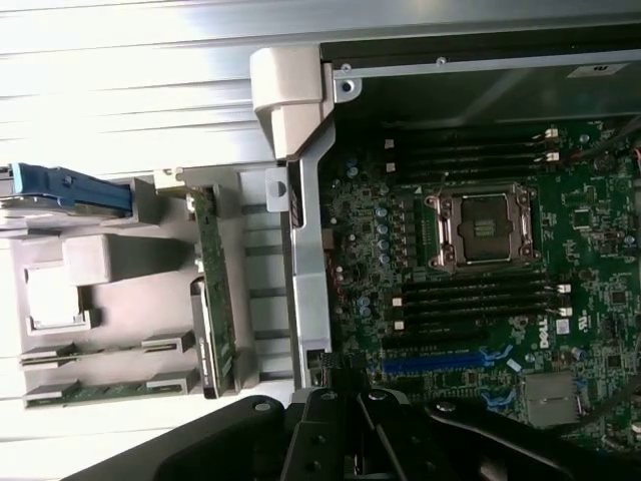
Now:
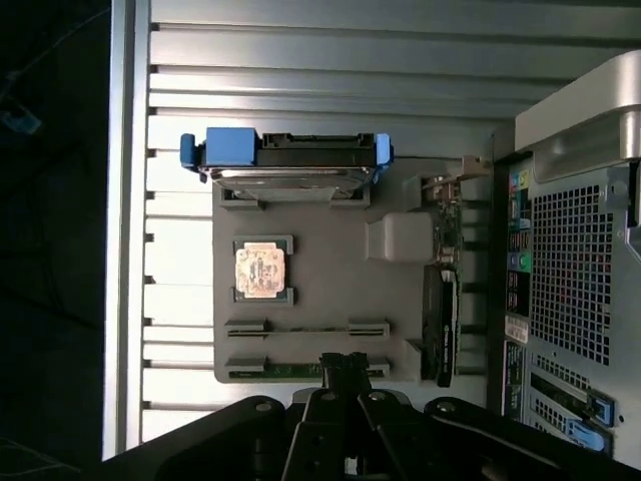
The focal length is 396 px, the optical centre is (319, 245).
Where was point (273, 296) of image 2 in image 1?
[70, 320]
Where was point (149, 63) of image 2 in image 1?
out of view
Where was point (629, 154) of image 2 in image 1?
[279, 154]
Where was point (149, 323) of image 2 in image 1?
out of view
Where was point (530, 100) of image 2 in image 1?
hidden
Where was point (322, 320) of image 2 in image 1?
[126, 338]
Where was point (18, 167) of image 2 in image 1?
out of view
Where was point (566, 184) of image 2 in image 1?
hidden
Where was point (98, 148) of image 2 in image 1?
hidden
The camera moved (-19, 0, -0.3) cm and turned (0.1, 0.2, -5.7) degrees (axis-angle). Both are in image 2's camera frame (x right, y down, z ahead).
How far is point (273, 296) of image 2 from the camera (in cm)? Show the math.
In image 1: (70, 320)
Lens distortion: small
Corrected for the turn = (70, 320) rotated by (-0.1, -0.2, 5.7) degrees = (62, 296)
Shift in x = 62 - 273 = -211 px
Pixels from centre = 62 - 319 = -257 px
Depth = (focal length * move right - pixels from centre * move ahead) / shift = (396 * (-19) - (-257) * (-0.3)) / (-211) = (-7524 - 77.1) / (-211) = -7601.1 / (-211) = 36.0 cm
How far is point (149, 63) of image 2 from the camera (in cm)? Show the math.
In image 1: out of view, so can't triangulate
Depth ≈ 37.0 cm
